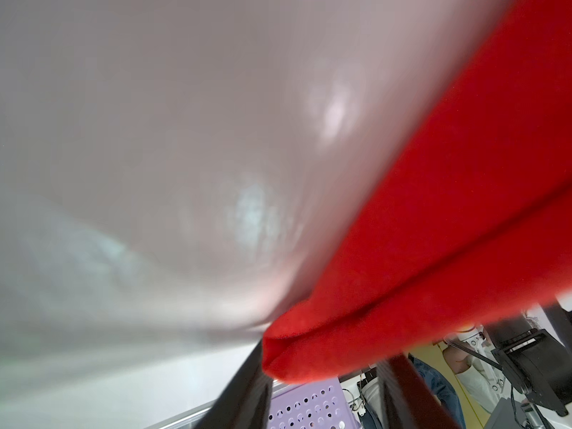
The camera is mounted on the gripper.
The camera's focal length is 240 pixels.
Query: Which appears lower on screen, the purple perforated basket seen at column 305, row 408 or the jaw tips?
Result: the purple perforated basket seen at column 305, row 408
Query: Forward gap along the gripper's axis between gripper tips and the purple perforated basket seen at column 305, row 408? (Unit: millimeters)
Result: 153
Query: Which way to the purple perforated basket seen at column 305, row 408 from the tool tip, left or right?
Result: left
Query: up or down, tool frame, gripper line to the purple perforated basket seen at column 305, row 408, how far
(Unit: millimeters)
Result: down: 361
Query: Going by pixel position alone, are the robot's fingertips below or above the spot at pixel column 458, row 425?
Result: above
